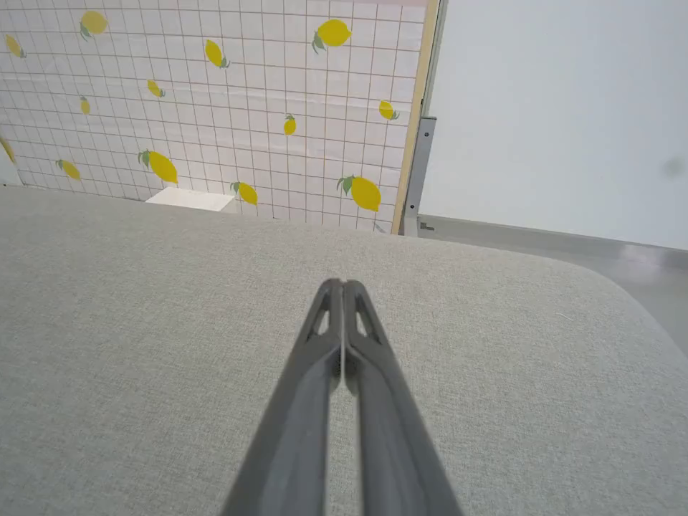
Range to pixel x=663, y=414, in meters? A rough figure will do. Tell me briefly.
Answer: Pixel x=663, y=414 sits 0.27 meters from the camera.
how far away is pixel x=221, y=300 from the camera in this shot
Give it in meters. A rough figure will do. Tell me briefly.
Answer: From the viewpoint of this photo, pixel x=221, y=300 is 0.30 meters away.
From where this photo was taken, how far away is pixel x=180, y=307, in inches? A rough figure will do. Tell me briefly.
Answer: Relative to the camera, pixel x=180, y=307 sits at a depth of 12 inches.
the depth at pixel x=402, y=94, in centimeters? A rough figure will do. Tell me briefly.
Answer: Pixel x=402, y=94 lies at roughly 72 centimeters from the camera.
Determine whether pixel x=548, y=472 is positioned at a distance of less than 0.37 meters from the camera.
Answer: yes
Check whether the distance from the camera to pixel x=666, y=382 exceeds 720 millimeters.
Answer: no
